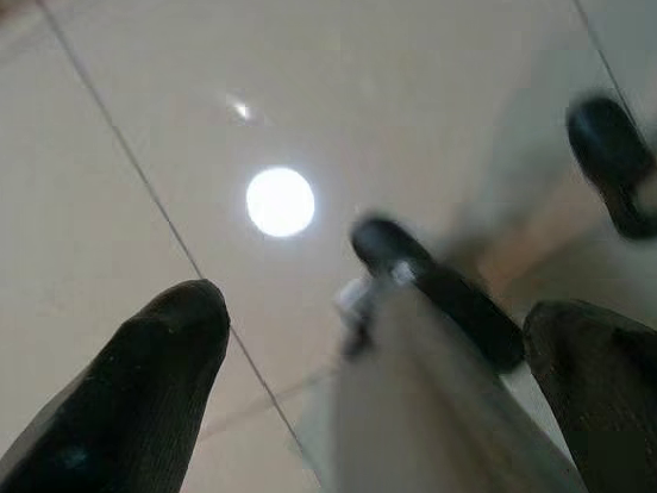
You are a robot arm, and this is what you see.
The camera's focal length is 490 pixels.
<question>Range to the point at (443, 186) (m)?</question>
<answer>0.618 metres</answer>
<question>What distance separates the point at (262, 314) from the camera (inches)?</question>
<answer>26.3 inches</answer>
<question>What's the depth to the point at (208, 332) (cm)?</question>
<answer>9.1 centimetres</answer>
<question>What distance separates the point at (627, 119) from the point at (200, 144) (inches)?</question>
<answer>21.0 inches</answer>
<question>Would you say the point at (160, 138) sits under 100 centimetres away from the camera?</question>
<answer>yes</answer>
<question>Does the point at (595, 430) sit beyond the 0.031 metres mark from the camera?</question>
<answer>yes</answer>
